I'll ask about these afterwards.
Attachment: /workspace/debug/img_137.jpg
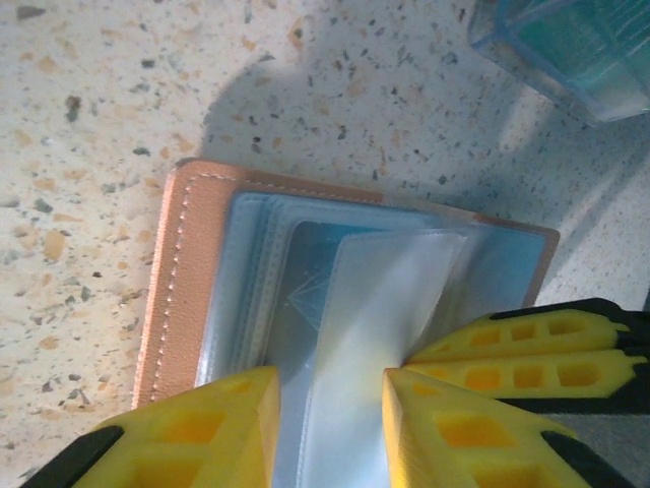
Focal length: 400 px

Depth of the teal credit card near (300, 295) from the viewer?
9.7 centimeters
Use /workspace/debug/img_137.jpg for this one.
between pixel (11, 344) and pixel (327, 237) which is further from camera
Pixel (327, 237)
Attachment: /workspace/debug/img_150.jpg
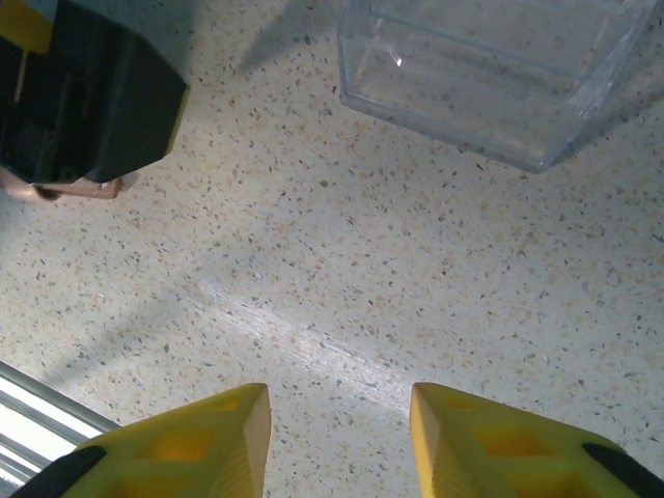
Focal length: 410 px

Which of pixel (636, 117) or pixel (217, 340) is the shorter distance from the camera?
Pixel (636, 117)
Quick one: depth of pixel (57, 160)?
14.8 centimeters
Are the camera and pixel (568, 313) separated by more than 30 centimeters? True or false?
False
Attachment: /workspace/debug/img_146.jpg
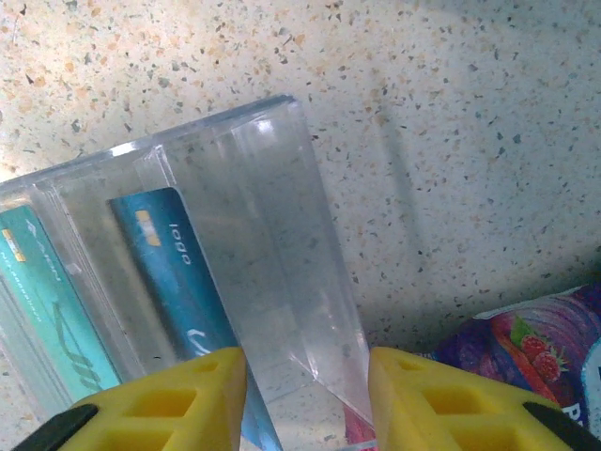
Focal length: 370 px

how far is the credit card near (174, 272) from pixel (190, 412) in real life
4.4 centimeters
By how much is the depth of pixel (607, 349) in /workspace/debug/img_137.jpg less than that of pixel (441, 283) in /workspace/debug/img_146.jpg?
6.5 centimeters
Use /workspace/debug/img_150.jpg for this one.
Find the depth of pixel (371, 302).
21.5 centimeters
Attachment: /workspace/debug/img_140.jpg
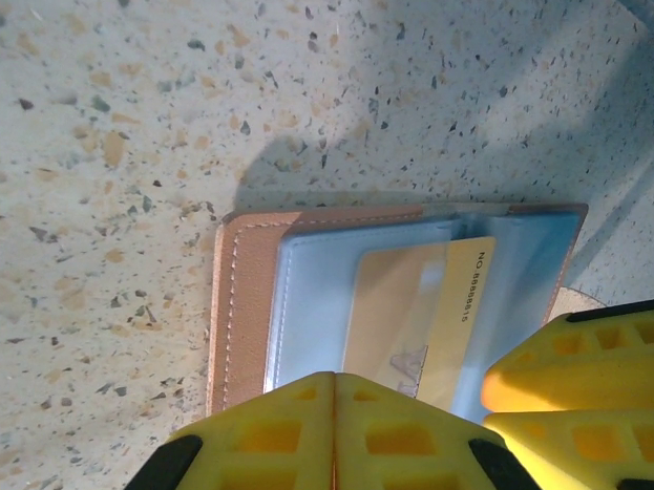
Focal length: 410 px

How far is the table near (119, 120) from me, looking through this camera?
6.9 centimeters
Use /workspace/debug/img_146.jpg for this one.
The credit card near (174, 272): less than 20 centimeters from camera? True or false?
True
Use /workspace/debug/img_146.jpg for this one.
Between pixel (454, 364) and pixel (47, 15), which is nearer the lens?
Pixel (47, 15)
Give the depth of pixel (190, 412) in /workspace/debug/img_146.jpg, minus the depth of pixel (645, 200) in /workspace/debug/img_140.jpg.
-16.3 centimeters
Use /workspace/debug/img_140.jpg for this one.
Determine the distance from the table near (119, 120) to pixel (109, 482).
8.1 centimeters
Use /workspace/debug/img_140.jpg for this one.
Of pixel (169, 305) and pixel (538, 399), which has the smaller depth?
Pixel (169, 305)
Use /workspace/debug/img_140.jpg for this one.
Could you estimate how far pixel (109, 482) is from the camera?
9.4 centimeters
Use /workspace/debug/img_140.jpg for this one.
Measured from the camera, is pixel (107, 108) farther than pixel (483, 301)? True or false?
False
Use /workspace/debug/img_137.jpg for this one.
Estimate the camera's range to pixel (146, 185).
7.8 centimeters
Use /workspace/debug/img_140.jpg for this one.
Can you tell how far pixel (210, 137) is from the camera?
7.9 centimeters
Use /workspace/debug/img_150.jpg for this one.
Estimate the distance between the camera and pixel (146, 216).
23.9 centimeters
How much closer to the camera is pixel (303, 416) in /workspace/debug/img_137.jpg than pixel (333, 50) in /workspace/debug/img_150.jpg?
9.8 centimeters
